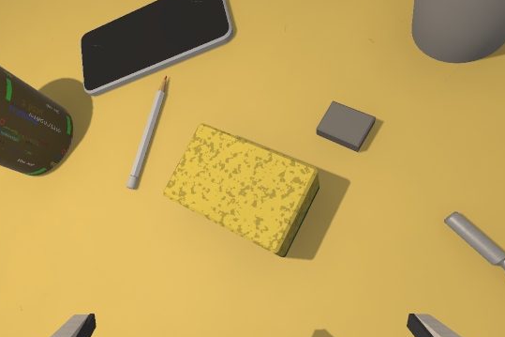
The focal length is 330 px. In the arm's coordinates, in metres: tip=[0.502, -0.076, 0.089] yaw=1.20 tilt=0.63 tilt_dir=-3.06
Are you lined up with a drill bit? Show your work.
Drill bit: pixel (485, 248)
Spot straight below the gripper: (291, 301)
Gap right in the picture ≈ 0.111 m
Gap up in the picture ≈ 0.031 m
Picture right, in the arm's axes = (cos(yaw), sin(yaw)) = (cos(1.20), sin(1.20)) = (0.362, 0.932)
Picture up, in the arm's axes = (-sin(yaw), cos(yaw)) = (-0.932, 0.362)
Move = gap right · picture right + gap up · picture up = 0.111 · (0.362, 0.932) + 0.031 · (-0.932, 0.362) = (0.011, 0.115) m
Goal = tip + move = (0.502, -0.076) + (0.011, 0.115) = (0.513, 0.039) m
Distance to move = √(0.011² + 0.115²) = 0.116 m
Lined up (within 0.02 m)? 0.116 ≥ 0.02, so no
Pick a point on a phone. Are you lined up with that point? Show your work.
Phone: pixel (155, 36)
Spot straight below the gripper: (291, 301)
Gap right in the picture ≈ -0.111 m
Gap up in the picture ≈ 0.229 m
Picture right, in the arm's axes = (cos(yaw), sin(yaw)) = (cos(1.20), sin(1.20)) = (0.362, 0.932)
Picture up, in the arm's axes = (-sin(yaw), cos(yaw)) = (-0.932, 0.362)
Move = gap right · picture right + gap up · picture up = -0.111 · (0.362, 0.932) + 0.229 · (-0.932, 0.362) = (-0.254, -0.021) m
Goal = tip + move = (0.502, -0.076) + (-0.254, -0.021) = (0.248, -0.097) m
Distance to move = √((-0.254)² + (-0.021)²) = 0.255 m
Lined up (within 0.02 m)? 0.255 ≥ 0.02, so no
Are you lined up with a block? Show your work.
Block: pixel (345, 126)
Spot straight below the gripper: (291, 301)
Gap right in the picture ≈ 0.043 m
Gap up in the picture ≈ 0.115 m
Picture right, in the arm's axes = (cos(yaw), sin(yaw)) = (cos(1.20), sin(1.20)) = (0.362, 0.932)
Picture up, in the arm's axes = (-sin(yaw), cos(yaw)) = (-0.932, 0.362)
Move = gap right · picture right + gap up · picture up = 0.043 · (0.362, 0.932) + 0.115 · (-0.932, 0.362) = (-0.092, 0.082) m
Goal = tip + move = (0.502, -0.076) + (-0.092, 0.082) = (0.410, 0.006) m
Distance to move = √((-0.092)² + 0.082²) = 0.123 m
Lined up (within 0.02 m)? 0.123 ≥ 0.02, so no
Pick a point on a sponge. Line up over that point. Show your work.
Sponge: pixel (245, 188)
Spot straight below the gripper: (291, 301)
Gap right in the picture ≈ -0.022 m
Gap up in the picture ≈ 0.070 m
Picture right, in the arm's axes = (cos(yaw), sin(yaw)) = (cos(1.20), sin(1.20)) = (0.362, 0.932)
Picture up, in the arm's axes = (-sin(yaw), cos(yaw)) = (-0.932, 0.362)
Move = gap right · picture right + gap up · picture up = -0.022 · (0.362, 0.932) + 0.070 · (-0.932, 0.362) = (-0.073, 0.005) m
Goal = tip + move = (0.502, -0.076) + (-0.073, 0.005) = (0.429, -0.071) m
Distance to move = √((-0.073)² + 0.005²) = 0.073 m
Lined up before the move (within 0.02 m)? 0.073 ≥ 0.02, so no
